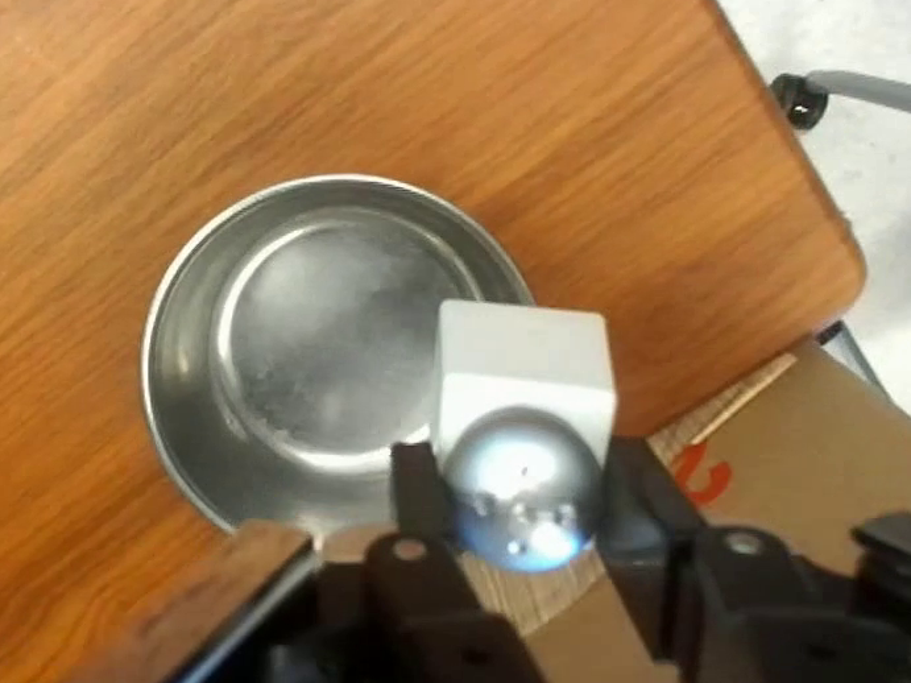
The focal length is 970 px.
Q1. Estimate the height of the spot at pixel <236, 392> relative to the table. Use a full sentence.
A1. Measured up from the table, the spot at pixel <236, 392> is at 0.017 metres.

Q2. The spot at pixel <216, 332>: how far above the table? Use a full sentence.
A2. Measured up from the table, the spot at pixel <216, 332> is at 0.021 metres.

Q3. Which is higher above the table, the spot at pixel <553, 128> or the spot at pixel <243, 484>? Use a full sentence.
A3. Of the spot at pixel <553, 128> and the spot at pixel <243, 484>, the spot at pixel <243, 484> is higher.

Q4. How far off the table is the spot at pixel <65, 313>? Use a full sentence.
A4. Measured up from the table, the spot at pixel <65, 313> is at 0.000 metres.

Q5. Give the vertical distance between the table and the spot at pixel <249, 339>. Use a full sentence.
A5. Measured up from the table, the spot at pixel <249, 339> is at 0.016 metres.

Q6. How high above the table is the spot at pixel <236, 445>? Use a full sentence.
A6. The spot at pixel <236, 445> is 0.028 metres above the table.

